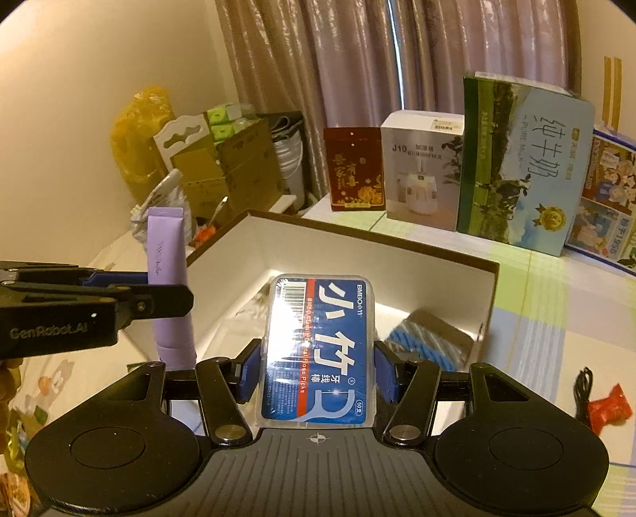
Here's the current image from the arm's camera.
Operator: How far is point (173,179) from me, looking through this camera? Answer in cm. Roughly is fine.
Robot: 90
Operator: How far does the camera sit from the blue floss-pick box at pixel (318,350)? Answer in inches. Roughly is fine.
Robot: 5
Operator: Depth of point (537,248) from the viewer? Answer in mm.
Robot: 406
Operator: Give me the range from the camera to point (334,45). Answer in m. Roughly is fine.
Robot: 1.08
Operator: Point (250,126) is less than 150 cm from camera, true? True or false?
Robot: true
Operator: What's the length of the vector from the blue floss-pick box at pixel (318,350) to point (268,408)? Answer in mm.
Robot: 33
